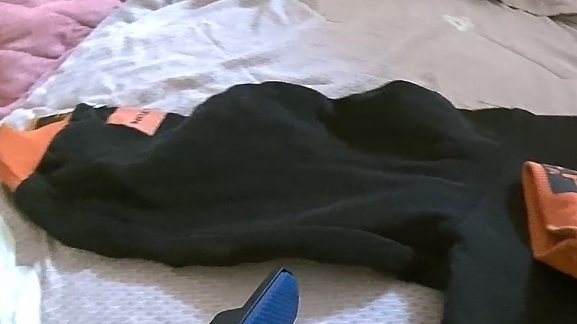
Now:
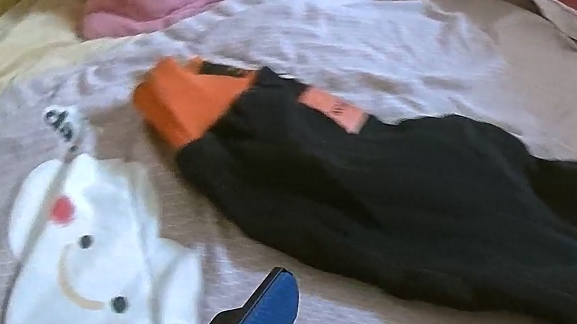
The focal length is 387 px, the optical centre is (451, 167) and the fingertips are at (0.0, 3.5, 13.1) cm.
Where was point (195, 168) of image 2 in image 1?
[27, 204]
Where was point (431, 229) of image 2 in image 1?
[203, 197]
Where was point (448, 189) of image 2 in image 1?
[219, 155]
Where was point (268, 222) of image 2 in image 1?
[75, 229]
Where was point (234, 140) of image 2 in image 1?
[51, 172]
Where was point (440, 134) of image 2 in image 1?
[220, 108]
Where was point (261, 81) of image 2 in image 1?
[75, 116]
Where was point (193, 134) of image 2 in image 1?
[22, 177]
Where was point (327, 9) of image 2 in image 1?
[143, 35]
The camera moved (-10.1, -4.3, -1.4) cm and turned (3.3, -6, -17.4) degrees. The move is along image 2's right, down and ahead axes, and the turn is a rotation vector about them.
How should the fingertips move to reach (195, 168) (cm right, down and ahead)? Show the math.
Match in image 1: (27, 204)
Lens distortion: too large to triangulate
Estimated depth ≈ 14.9 cm
Right of the camera ≈ -11.7 cm
Down from the camera ≈ 0.0 cm
Offset = (right, down, depth) - fingertips = (-11.7, 0.0, 14.9) - (0.0, 3.5, 13.1) = (-11.7, -3.5, 1.8) cm
Between the fingers? no
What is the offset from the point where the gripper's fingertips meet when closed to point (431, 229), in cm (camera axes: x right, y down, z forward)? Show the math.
Match in image 1: (203, 197)
Lens distortion: too large to triangulate
Estimated depth ≈ 19.6 cm
Right of the camera = (x - centre x) · depth / focal length = (431 - 451) · 19.6 / 387 = -1.0 cm
Down from the camera = (y - centre y) · depth / focal length = (229 - 167) · 19.6 / 387 = 3.1 cm
Offset = (right, down, depth) - fingertips = (-1.0, 3.1, 19.6) - (0.0, 3.5, 13.1) = (-1.0, -0.4, 6.5) cm
Between the fingers? no
